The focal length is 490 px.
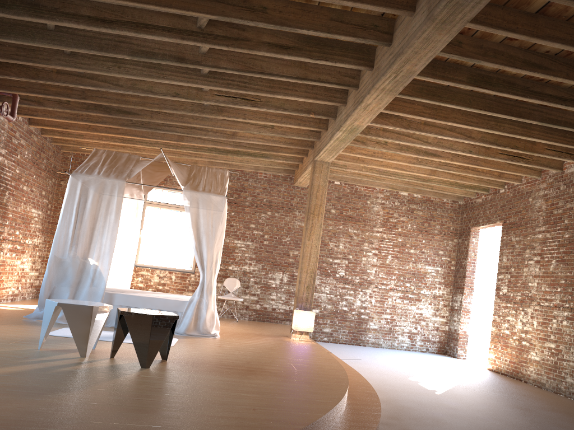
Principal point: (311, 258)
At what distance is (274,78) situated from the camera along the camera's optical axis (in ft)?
19.2

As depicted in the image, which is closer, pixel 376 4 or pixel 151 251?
pixel 376 4

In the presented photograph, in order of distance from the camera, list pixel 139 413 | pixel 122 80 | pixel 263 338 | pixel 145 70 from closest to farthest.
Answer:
pixel 139 413 → pixel 145 70 → pixel 122 80 → pixel 263 338

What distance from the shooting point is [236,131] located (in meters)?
8.09

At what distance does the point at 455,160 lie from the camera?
8.73 m

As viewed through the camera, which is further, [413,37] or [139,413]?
[413,37]

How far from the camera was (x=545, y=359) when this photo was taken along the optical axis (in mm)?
8248

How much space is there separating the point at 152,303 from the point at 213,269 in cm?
101

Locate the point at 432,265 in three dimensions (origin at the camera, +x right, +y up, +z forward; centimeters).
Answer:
(288, -19, 1177)

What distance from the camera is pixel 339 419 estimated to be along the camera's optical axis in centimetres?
415

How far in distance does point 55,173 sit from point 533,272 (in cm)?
956

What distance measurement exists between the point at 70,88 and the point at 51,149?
3.21 m

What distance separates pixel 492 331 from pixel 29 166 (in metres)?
9.28

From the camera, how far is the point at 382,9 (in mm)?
4250

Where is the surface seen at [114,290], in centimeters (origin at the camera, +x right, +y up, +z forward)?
(-298, -50, 746)

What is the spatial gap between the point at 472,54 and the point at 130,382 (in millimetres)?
4430

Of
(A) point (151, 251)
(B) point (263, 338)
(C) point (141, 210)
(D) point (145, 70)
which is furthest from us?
(A) point (151, 251)

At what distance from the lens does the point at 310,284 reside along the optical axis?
28.1 feet

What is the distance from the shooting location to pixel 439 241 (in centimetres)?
1182

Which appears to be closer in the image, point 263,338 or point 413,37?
point 413,37

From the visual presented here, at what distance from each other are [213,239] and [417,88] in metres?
3.56

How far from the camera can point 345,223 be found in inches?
449

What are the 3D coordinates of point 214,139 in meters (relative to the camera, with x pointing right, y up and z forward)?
(-1.80, 2.18, 9.13)
